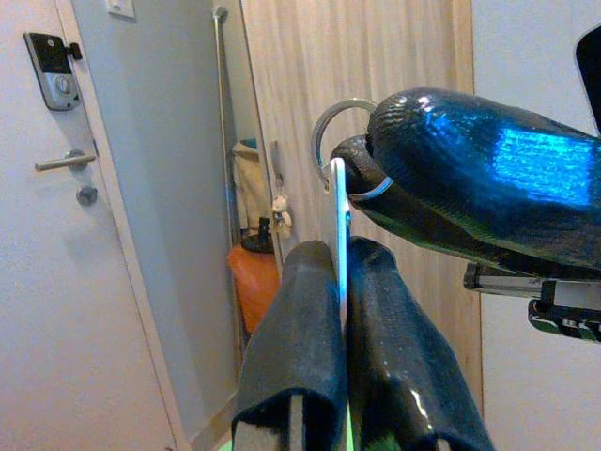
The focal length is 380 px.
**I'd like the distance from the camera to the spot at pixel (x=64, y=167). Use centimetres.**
81.9 cm

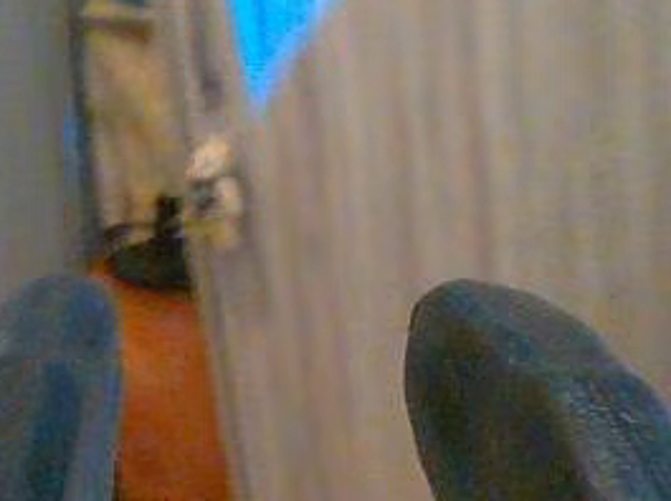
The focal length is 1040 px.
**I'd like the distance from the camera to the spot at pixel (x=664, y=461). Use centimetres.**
7.1 cm

